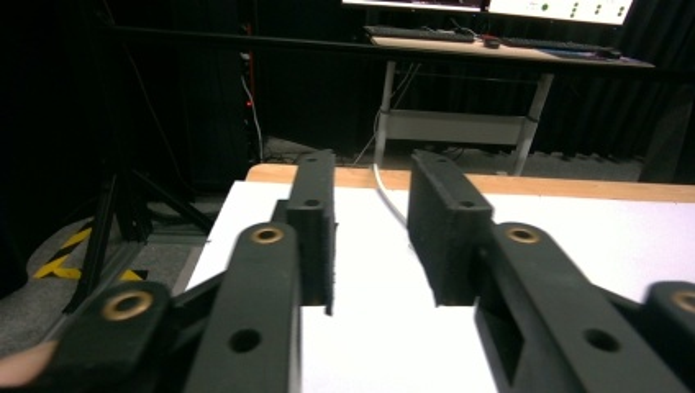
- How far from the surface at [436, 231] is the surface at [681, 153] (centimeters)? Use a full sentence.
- The surface at [436, 231] lies at a distance from the surface at [681, 153] of about 130.8 centimetres.
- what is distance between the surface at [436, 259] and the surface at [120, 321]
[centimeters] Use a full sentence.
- The estimated distance from the surface at [120, 321] to the surface at [436, 259] is 6.7 centimetres.
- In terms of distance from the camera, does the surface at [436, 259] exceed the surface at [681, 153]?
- no
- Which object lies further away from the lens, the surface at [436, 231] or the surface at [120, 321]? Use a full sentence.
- In terms of distance to the camera, between the surface at [436, 231] and the surface at [120, 321] the larger belongs to the surface at [436, 231].
